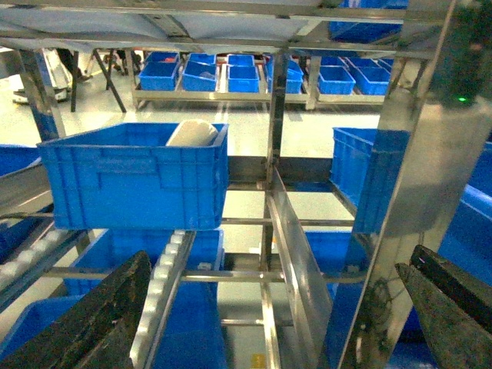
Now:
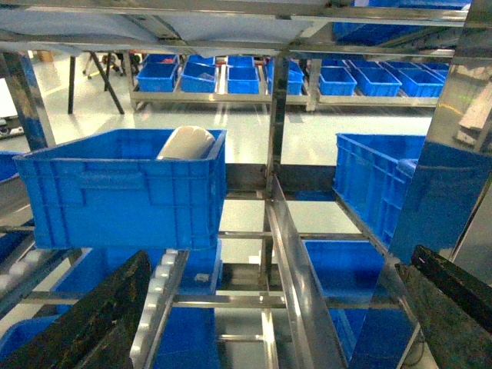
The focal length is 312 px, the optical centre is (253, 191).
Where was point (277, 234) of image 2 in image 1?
[277, 220]
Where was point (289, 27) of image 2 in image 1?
[288, 25]
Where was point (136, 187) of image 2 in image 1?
[148, 171]
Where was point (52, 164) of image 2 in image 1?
[72, 150]
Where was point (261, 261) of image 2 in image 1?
[262, 252]
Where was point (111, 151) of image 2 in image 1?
[120, 143]
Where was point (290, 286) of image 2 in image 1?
[289, 264]
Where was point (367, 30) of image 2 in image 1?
[361, 29]
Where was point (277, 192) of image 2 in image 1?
[276, 183]
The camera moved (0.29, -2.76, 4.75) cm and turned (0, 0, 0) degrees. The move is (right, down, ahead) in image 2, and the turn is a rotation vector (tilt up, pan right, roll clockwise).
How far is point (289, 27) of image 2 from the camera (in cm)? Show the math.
Same point in image 1: (288, 25)
Lens distortion: small
With the camera's turn undone = (288, 25) rotated by (0, 0, 0) degrees = (288, 25)
Shift in y = 25 - 27 = -2 px, too small to triangulate
Estimated depth ≈ 38.8 cm
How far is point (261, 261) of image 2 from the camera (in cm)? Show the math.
Same point in image 1: (262, 252)
Lens distortion: small
With the camera's turn undone = (262, 252) rotated by (0, 0, 0) degrees = (262, 252)
Shift in y = 252 - 261 = -9 px, too small to triangulate
Estimated depth ≈ 109.9 cm
